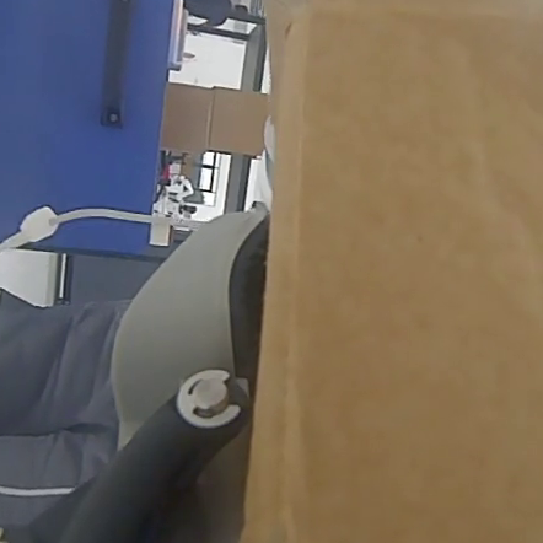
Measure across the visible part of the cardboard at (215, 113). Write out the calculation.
Physical size: about 7.9 cm
Edge pixels: (211, 150), (218, 88)
Apparent size = sqrt((218 - 211)^2 + (150 - 88)^2) = 62 px
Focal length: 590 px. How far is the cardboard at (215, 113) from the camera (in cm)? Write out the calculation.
Depth = focal length * physical size / apparent size = 590 * 7.9 / 62 = 75.2 cm
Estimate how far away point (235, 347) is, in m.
0.10
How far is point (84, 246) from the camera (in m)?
0.63
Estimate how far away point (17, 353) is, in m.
0.77
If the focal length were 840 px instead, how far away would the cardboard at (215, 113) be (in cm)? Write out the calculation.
Depth = focal length * physical size / apparent size = 840 * 7.9 / 62 = 107.0 cm
